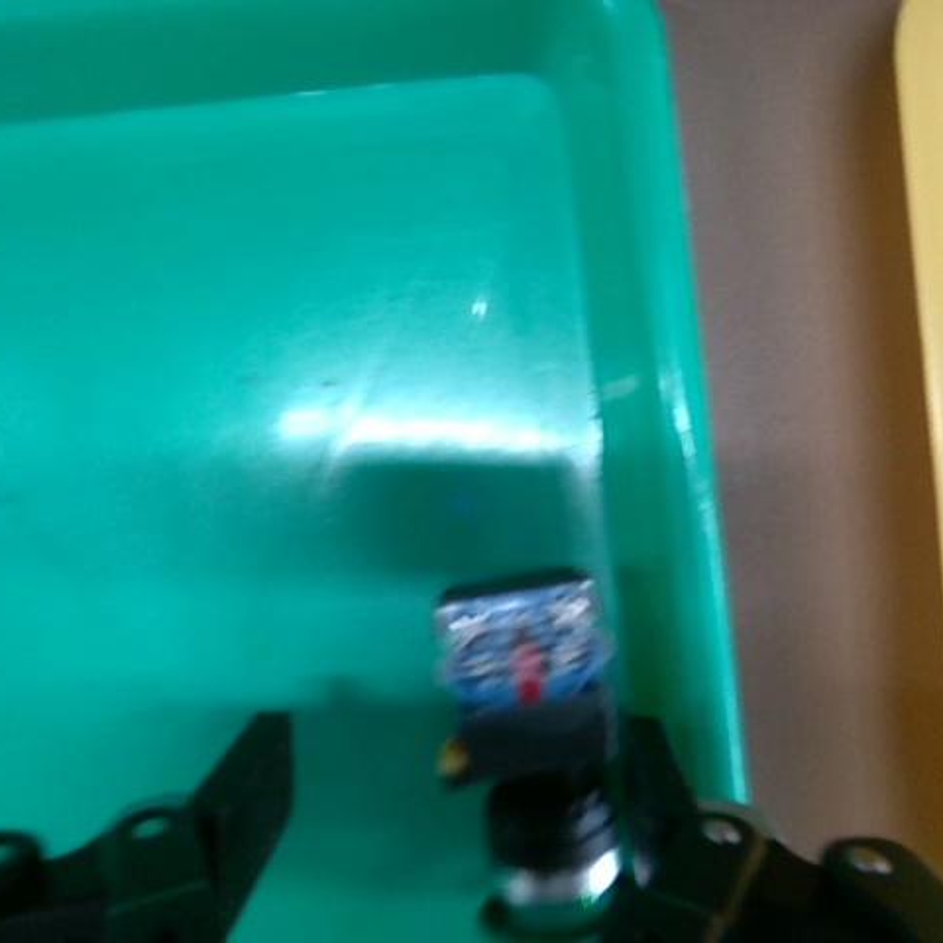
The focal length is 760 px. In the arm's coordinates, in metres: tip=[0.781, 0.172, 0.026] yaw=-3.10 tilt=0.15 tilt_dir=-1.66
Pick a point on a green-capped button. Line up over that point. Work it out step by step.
Green-capped button: pixel (553, 822)
Where the gripper would land: (463, 751)
Error right in the picture ≈ 0.019 m
Error up in the picture ≈ -0.016 m
Picture right, in the arm's axes = (cos(yaw), sin(yaw)) = (cos(-3.10), sin(-3.10)) = (-0.999, -0.042)
Picture up, in the arm's axes = (-sin(yaw), cos(yaw)) = (0.042, -0.999)
Move = error right × picture right + error up × picture up = 0.019 × (-0.999, -0.042) + (-0.016) × (0.042, -0.999) = (-0.020, 0.015) m
Target = tip + move = (0.781, 0.172) + (-0.020, 0.015) = (0.761, 0.187) m
Distance to move = √((-0.020)² + 0.015²) = 0.025 m
Lined up before moving (within 0.02 m)? 0.025 ≥ 0.02, so no
